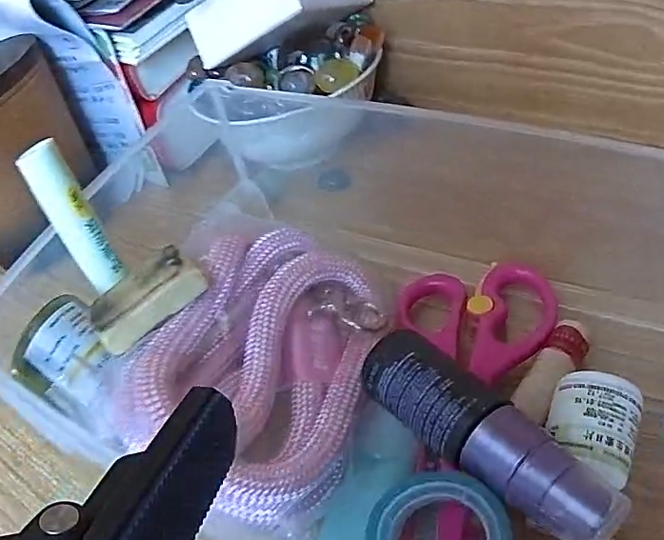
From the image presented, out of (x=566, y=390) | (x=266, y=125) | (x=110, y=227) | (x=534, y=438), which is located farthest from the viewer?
(x=266, y=125)

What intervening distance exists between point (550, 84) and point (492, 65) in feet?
0.113

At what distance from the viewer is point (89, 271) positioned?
0.693 feet

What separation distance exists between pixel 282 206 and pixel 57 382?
15.4cm

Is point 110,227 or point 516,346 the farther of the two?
point 110,227

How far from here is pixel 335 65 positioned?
28.0cm

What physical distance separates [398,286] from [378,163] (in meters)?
0.054

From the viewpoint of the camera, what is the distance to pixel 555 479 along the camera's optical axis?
135mm

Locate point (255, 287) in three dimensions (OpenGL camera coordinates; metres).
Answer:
(-0.027, -0.006, -0.206)

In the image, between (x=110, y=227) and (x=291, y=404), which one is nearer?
(x=291, y=404)

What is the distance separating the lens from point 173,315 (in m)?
0.182

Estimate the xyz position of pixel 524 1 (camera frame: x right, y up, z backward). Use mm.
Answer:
(94, 138, -268)

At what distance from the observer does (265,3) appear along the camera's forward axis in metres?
0.264

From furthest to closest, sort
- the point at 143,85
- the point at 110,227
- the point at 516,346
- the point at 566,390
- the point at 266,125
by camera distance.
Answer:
the point at 143,85
the point at 266,125
the point at 110,227
the point at 516,346
the point at 566,390

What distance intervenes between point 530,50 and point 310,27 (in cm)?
11.8

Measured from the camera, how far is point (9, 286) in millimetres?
194

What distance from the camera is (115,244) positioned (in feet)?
0.768

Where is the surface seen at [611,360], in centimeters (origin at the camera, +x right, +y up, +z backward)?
(10.5, -3.6, -20.6)

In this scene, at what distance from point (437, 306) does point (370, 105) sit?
0.084 meters

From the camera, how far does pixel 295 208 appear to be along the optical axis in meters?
0.296

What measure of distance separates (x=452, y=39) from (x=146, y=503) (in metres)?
0.291

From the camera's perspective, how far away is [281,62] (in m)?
0.294

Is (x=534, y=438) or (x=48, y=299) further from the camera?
(x=48, y=299)
